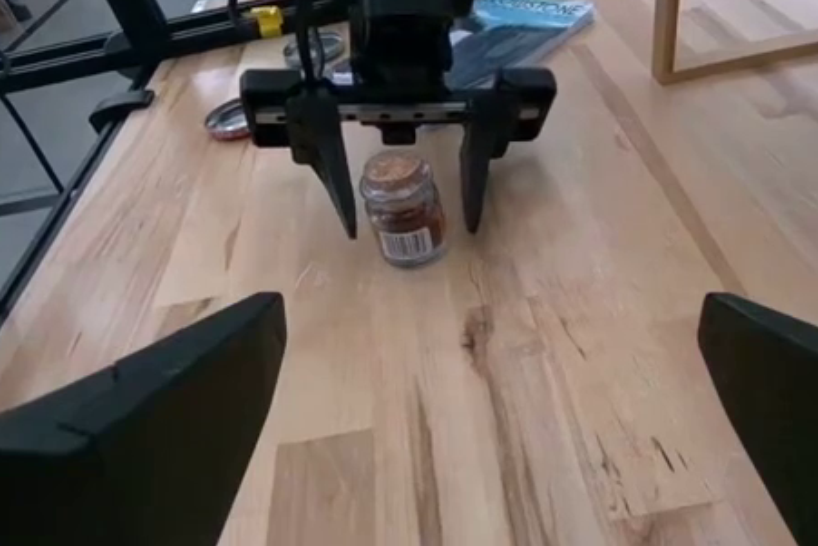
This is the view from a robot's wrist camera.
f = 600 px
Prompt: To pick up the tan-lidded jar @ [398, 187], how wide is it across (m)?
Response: approximately 0.039m

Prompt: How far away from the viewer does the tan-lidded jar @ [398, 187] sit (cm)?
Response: approximately 30.4cm

